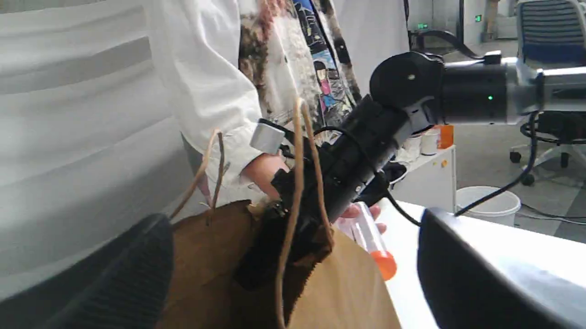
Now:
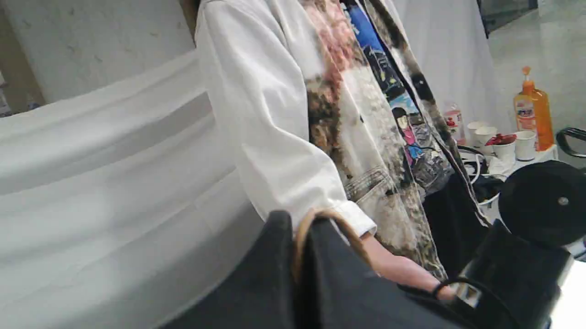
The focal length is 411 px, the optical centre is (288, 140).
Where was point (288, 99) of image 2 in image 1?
[222, 25]
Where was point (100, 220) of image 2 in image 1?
[12, 145]
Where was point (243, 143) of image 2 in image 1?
[175, 58]
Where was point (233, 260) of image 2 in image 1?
[147, 208]
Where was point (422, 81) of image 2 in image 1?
[342, 46]
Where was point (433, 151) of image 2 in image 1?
[344, 104]
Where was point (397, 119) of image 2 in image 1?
[317, 70]
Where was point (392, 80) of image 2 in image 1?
[316, 37]
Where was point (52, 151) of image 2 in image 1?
out of view
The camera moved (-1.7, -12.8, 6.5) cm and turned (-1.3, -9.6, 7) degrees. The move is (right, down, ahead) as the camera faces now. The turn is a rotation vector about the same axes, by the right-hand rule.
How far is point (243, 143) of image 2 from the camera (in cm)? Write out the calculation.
Match in image 1: (175, 58)
Lens distortion: small
With the camera's turn undone = (175, 58) rotated by (1.3, 9.6, -7) degrees = (237, 61)
Parallax in y = 61 - 143 = -82 px
Pixels from centre = 61 - 140 = -79 px
Depth = (focal length * move down - pixels from centre * move ahead) / parallax = (411 * (-12.8) - (-79) * 6.5) / (-82) = (-5260.8 - (-513.5)) / (-82) = -4747.3 / (-82) = 57.9 cm
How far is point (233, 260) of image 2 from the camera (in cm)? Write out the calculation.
Match in image 1: (147, 208)
Lens distortion: small
With the camera's turn undone = (147, 208) rotated by (1.3, 9.6, -7) degrees = (229, 208)
Parallax in y = 208 - 260 = -52 px
Pixels from centre = 208 - 140 = 68 px
Depth = (focal length * move down - pixels from centre * move ahead) / parallax = (411 * (-12.8) - 68 * 6.5) / (-52) = (-5260.8 - 442) / (-52) = -5702.8 / (-52) = 109.7 cm
